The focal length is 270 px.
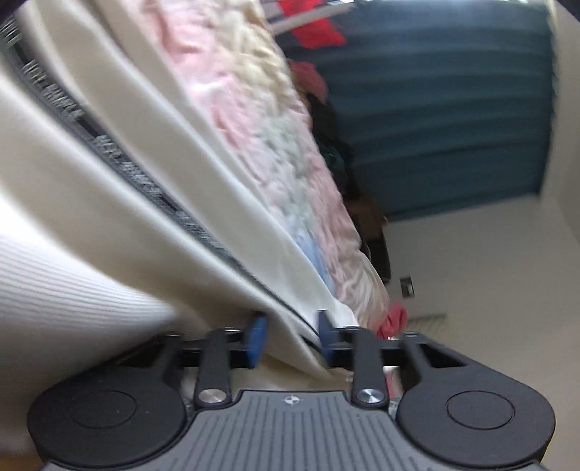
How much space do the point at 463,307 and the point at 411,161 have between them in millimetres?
1137

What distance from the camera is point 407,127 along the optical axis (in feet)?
5.20

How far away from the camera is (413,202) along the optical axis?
212.1 cm

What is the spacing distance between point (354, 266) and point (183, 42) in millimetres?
759

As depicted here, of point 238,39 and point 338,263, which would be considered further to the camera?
point 338,263

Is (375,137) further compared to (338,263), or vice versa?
(375,137)

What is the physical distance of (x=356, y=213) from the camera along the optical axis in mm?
1861

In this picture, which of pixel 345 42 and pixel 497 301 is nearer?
pixel 345 42

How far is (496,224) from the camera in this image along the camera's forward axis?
6.136 ft

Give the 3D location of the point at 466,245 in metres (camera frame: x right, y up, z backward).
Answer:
(1.415, 0.059, -1.918)

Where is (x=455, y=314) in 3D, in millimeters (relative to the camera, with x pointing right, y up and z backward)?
(1160, -445, -1678)

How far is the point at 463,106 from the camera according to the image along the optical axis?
4.508 feet

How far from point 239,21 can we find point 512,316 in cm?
218.8

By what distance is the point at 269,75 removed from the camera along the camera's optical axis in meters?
0.43

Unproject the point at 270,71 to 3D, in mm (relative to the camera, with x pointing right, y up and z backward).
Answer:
(-45, 343, -434)

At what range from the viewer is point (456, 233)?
201.7 centimetres

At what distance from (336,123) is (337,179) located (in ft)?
1.16

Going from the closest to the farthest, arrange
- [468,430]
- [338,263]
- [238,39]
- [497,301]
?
1. [468,430]
2. [238,39]
3. [338,263]
4. [497,301]

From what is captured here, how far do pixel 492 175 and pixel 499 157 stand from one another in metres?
0.19

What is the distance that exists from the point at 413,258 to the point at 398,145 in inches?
35.91

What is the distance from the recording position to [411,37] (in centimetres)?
109.0

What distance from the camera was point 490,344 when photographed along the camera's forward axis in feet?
4.74

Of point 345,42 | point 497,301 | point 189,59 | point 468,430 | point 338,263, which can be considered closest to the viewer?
point 468,430
